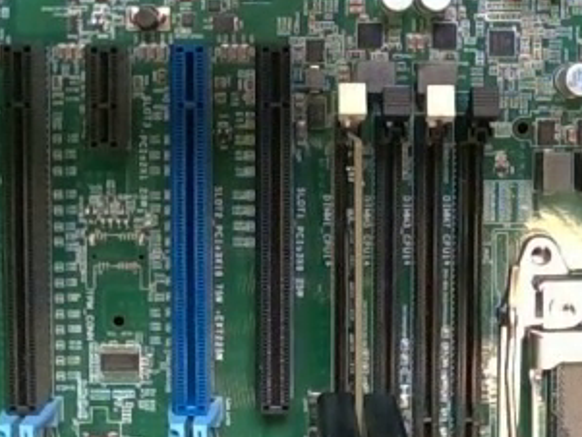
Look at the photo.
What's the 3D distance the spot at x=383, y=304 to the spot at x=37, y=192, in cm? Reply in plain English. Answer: Measured point to point, the spot at x=383, y=304 and the spot at x=37, y=192 are 9.2cm apart.
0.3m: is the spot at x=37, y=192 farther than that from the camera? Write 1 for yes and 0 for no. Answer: 0
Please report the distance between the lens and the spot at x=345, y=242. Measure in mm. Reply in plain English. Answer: Seen from the camera, the spot at x=345, y=242 lies at a depth of 195mm.
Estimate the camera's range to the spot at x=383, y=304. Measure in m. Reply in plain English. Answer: The camera sees the spot at x=383, y=304 at a depth of 0.197m.
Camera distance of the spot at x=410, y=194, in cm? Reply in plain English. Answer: The spot at x=410, y=194 sits 19.3cm from the camera.
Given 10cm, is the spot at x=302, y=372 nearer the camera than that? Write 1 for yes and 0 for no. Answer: 0
